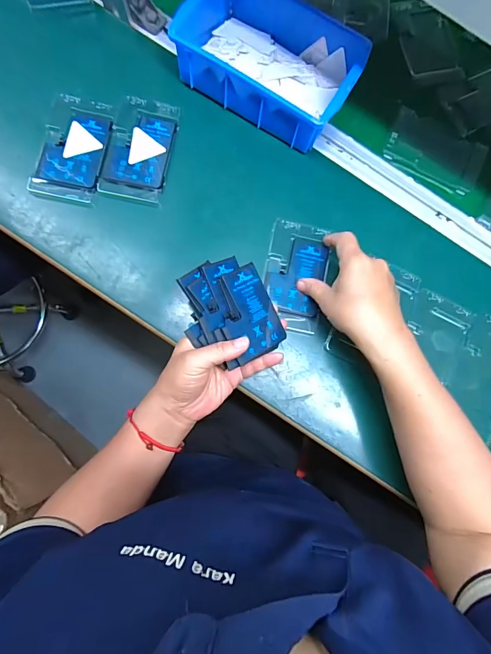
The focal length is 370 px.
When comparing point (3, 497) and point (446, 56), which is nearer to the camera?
point (446, 56)

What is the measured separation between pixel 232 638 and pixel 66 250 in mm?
392

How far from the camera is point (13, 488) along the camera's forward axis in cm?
61.8

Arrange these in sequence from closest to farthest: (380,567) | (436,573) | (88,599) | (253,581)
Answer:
(88,599) < (253,581) < (380,567) < (436,573)

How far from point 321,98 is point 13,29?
1.292 ft

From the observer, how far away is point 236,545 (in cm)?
25.1

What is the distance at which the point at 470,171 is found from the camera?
0.47 meters

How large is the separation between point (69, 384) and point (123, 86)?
932 mm

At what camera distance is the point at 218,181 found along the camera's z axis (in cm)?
45.0

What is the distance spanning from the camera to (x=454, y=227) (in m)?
0.46

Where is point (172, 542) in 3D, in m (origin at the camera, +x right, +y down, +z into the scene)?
(-0.047, 0.140, 0.244)

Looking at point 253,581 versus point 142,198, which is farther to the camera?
point 142,198

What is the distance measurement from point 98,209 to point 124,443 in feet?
0.86

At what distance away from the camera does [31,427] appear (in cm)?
79.4

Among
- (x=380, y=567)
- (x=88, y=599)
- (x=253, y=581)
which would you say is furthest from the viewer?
(x=380, y=567)

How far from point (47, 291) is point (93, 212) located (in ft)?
2.34

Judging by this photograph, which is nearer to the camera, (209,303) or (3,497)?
(209,303)

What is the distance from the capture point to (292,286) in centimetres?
43.2

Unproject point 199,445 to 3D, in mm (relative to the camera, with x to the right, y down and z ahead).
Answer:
(-62, 162, 508)

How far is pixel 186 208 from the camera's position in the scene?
44.3cm

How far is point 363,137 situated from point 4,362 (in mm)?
1010

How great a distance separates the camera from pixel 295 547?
260mm

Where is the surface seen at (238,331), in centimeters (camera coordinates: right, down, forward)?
(-0.6, 0.4, 37.3)
